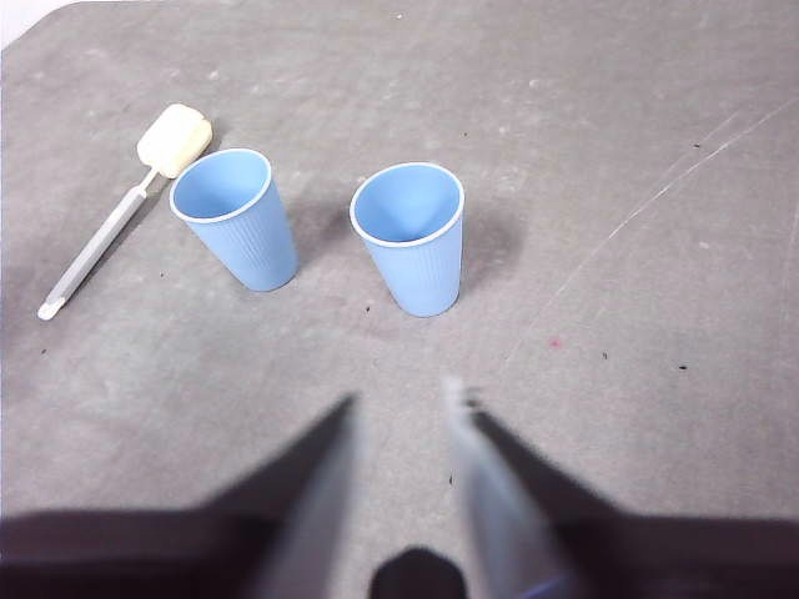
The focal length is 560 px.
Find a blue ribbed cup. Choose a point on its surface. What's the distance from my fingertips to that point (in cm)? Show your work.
Where the fingertips would meet: at (408, 406), depth ≈ 13.4 cm
Blue ribbed cup: at (222, 196), depth ≈ 48.3 cm
Ahead = object depth − fingertip depth = 48.3 − 13.4 = 34.9 cm
Right of the fingertips ≈ -16.0 cm
Down from the fingertips ≈ -11.2 cm
Straight-line distance = √(ahead² + right² + down²) = √(34.9² + (-16.0)² + (-11.2)²) = 40.0 cm
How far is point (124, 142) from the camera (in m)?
0.67
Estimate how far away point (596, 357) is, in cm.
42.0
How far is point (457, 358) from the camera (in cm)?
44.0
